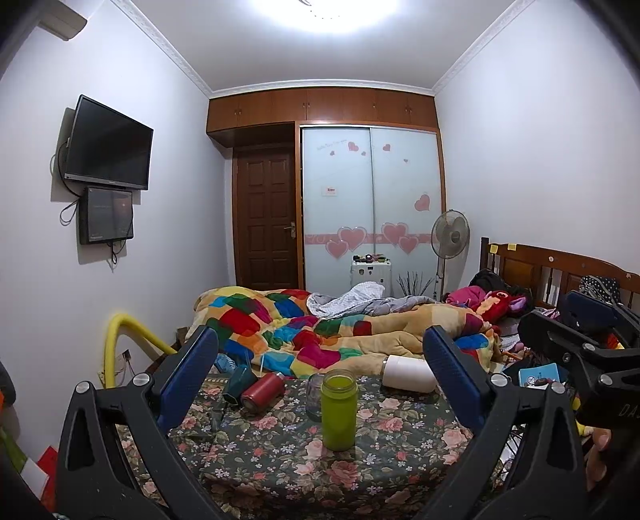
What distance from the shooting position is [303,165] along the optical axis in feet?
7.69

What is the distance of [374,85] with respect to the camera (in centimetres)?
213.4

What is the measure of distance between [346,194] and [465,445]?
2.29 meters

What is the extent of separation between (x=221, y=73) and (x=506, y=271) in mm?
2990

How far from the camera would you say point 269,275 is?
3.08m

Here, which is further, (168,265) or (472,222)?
(472,222)

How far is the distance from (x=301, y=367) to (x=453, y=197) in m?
2.21

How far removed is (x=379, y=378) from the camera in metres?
0.59

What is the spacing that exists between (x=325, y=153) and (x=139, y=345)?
2.32 m

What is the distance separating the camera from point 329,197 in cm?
238.6

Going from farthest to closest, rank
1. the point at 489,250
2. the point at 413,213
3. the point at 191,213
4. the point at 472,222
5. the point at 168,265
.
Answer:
the point at 413,213 > the point at 191,213 > the point at 472,222 > the point at 168,265 > the point at 489,250

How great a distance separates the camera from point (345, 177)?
2.35 m

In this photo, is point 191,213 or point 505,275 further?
point 191,213

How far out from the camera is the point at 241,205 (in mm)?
2979

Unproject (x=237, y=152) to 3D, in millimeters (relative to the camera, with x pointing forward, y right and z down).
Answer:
(2891, -1101, -1386)

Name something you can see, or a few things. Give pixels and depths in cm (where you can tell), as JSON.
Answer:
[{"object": "yellow pipe", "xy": [111, 347]}, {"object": "patchwork quilt", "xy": [320, 328], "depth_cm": 107.9}, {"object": "white cup", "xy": [408, 373], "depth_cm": 50.4}, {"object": "lime-green cup", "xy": [339, 408], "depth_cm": 34.1}, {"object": "floral-clothed table", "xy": [280, 460], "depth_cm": 34.0}, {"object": "red cup", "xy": [262, 392], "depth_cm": 48.9}]

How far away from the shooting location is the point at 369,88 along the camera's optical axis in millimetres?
2168

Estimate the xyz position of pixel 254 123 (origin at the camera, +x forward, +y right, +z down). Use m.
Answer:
(2.236, -0.698, -1.406)
